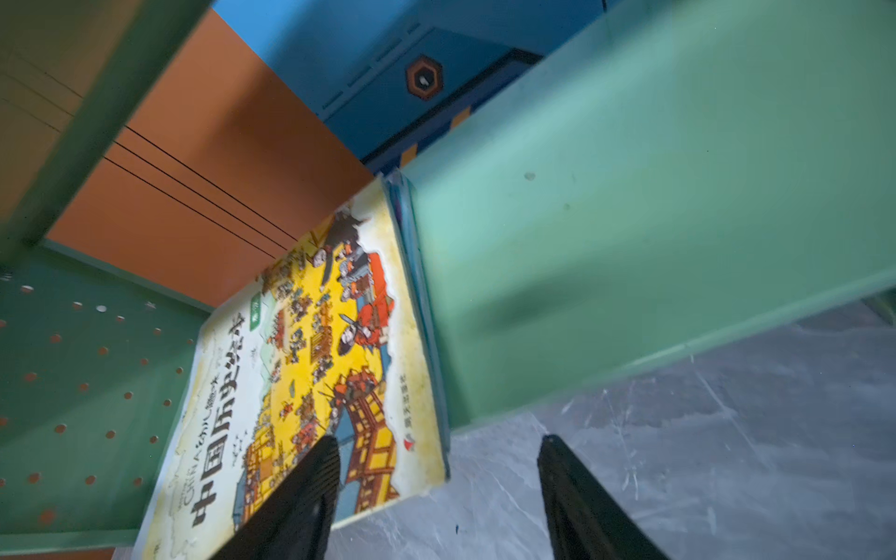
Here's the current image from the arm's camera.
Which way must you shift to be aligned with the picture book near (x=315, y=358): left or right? Going by the photo, left.
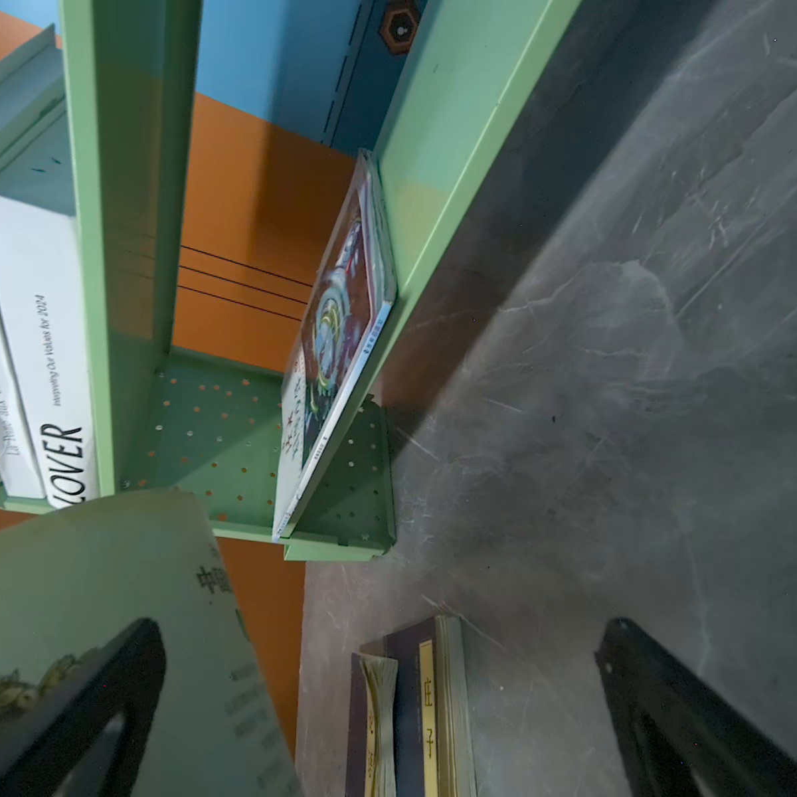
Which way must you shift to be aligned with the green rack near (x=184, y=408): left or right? Going by the photo, left.
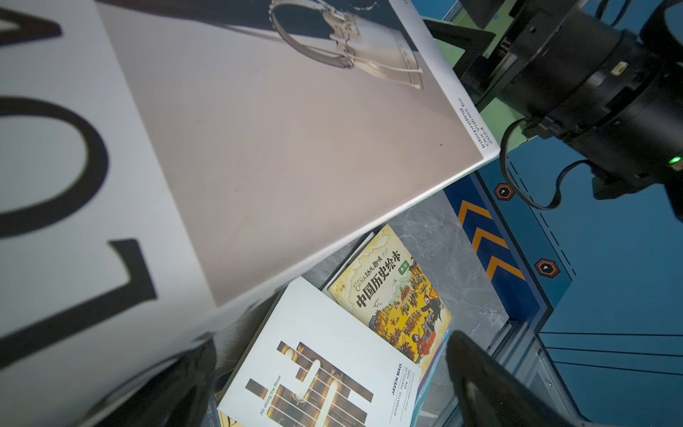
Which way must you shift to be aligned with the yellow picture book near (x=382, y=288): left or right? Going by the photo, right.
